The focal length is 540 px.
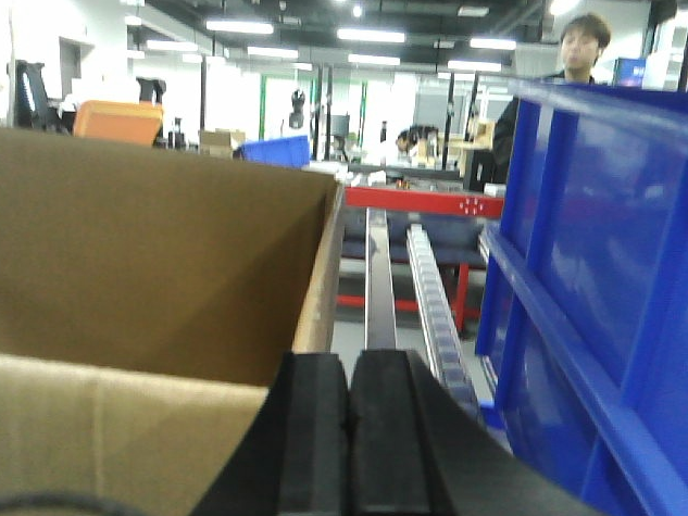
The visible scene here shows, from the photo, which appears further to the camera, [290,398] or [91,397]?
[91,397]

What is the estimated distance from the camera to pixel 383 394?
0.315 feet

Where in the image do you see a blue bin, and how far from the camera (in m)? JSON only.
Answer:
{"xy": [603, 303], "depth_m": 0.354}

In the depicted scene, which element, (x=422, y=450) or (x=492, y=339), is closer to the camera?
(x=422, y=450)

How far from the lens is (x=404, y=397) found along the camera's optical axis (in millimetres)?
96

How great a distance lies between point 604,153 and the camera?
0.368 meters

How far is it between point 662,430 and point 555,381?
0.493 ft

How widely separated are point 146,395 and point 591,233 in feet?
1.082

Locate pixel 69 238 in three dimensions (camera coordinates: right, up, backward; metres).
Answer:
(-0.209, 0.015, -0.417)

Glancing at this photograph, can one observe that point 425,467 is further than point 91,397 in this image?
No

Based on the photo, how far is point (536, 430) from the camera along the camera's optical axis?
1.572 feet

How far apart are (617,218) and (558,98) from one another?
0.124 m

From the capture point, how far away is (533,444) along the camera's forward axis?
488 millimetres

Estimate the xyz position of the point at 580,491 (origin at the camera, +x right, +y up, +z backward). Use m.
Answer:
(0.159, -0.157, -0.375)

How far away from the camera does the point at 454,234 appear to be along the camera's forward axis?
111.7cm

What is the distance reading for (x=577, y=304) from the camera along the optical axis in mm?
396

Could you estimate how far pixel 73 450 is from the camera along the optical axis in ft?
0.491

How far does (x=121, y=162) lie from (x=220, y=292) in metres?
0.122
